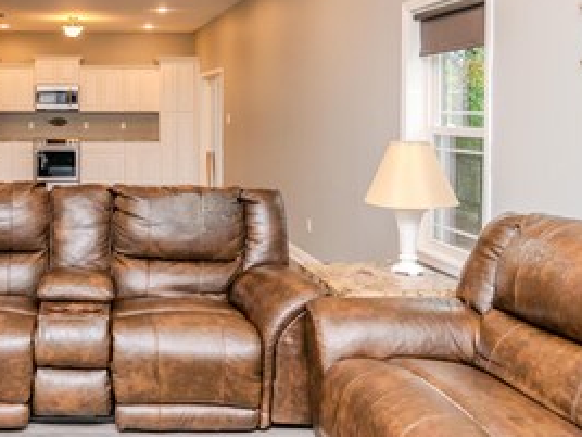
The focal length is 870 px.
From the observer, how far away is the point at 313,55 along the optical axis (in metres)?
6.75

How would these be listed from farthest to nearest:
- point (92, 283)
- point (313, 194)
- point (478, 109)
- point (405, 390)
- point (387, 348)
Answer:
point (313, 194) > point (478, 109) > point (92, 283) > point (387, 348) > point (405, 390)

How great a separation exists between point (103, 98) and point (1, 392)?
9342 mm

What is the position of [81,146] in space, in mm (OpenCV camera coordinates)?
(-2968, -1015, 11974)

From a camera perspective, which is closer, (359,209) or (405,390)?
(405,390)

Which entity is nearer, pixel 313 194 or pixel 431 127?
pixel 431 127

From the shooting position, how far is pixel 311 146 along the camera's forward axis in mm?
6832

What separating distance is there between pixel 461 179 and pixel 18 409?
2.63m

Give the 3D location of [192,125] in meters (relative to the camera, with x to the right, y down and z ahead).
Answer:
(-1.43, -1.35, 12.38)

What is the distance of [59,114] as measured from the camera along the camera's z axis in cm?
1226

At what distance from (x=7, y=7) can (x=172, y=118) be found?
10.8ft

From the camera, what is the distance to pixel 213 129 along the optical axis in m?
11.8

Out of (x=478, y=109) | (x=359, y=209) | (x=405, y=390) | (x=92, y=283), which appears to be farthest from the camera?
(x=359, y=209)

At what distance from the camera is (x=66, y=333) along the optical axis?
10.8 feet

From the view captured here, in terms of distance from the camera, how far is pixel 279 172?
7933 millimetres

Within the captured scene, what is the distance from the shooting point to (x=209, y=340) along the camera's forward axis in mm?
3368

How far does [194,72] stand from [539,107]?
359 inches

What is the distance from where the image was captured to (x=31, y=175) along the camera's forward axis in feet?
39.1

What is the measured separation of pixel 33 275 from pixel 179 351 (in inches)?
35.3

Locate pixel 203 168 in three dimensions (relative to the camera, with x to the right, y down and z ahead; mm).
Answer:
(-1247, -704, 12132)

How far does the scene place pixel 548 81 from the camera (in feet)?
11.8

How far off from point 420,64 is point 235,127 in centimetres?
518
